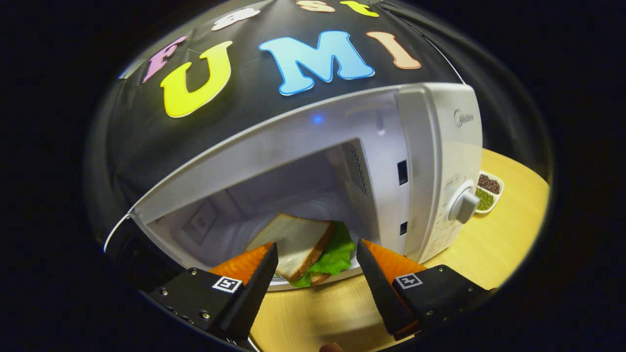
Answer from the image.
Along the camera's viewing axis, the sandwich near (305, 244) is 19 centimeters out.
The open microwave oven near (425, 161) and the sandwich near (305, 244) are 17 centimeters apart.
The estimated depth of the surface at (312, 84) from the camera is 39 centimeters.
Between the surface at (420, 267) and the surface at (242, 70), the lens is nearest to the surface at (420, 267).
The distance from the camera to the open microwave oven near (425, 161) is 9 centimeters.
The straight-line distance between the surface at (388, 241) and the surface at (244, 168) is 16 centimeters.
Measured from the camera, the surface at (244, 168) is 10 centimeters away.
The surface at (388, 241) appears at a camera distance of 15 centimeters.
